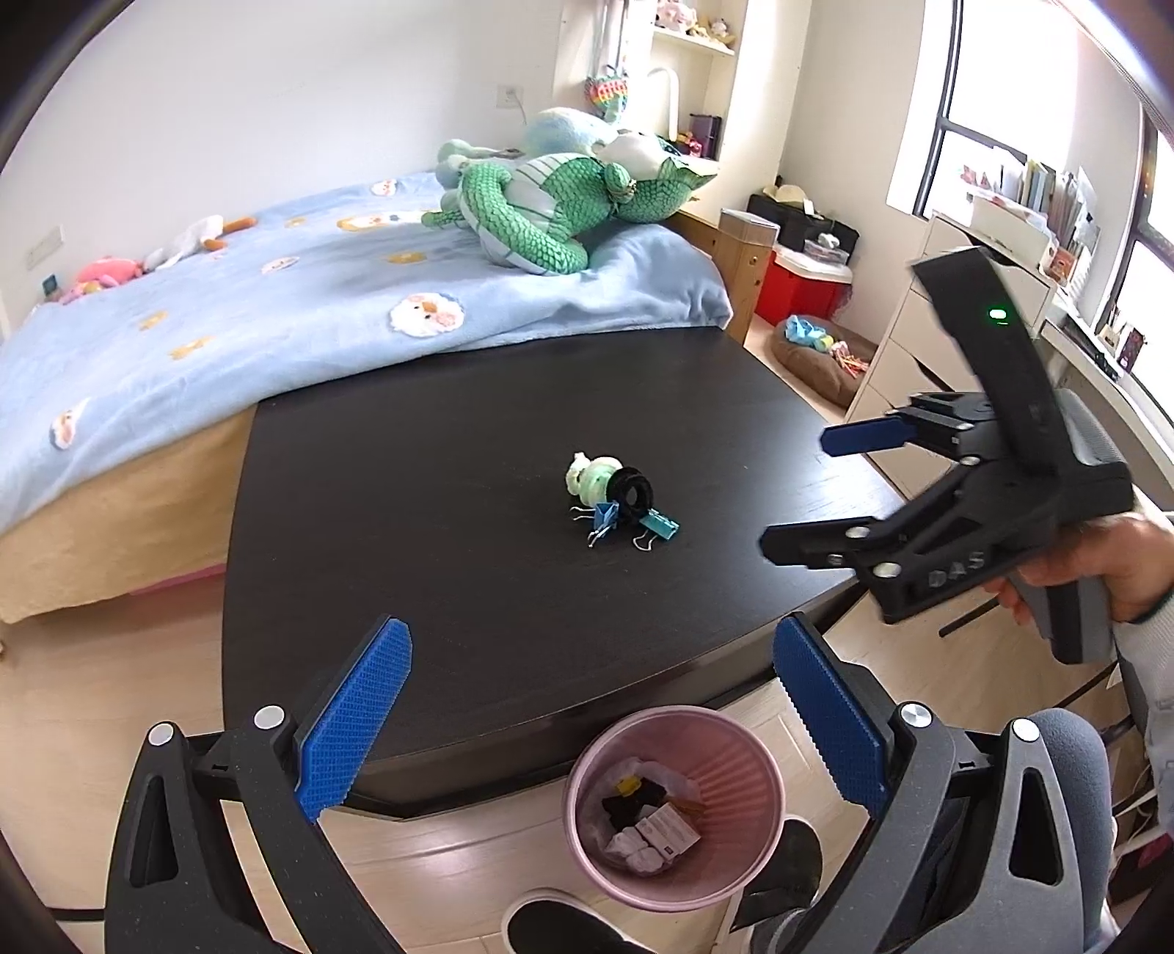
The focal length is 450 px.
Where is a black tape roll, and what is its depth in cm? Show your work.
Location: (629, 488)
Edge pixels: (616, 471), (645, 514)
Size in the image = √((645 − 616)² + (514 − 471)²) = 52 px
True size ≈ 3.7 cm
Depth = focal length × true size ÷ size in the image = 450 × 3.7 ÷ 52 = 32.0 cm
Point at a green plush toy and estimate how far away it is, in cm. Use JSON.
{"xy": [527, 213], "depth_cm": 50.4}
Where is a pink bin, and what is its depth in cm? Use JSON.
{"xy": [706, 746], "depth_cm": 43.4}
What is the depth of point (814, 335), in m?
1.28
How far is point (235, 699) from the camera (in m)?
0.19
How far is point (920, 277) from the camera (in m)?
0.10
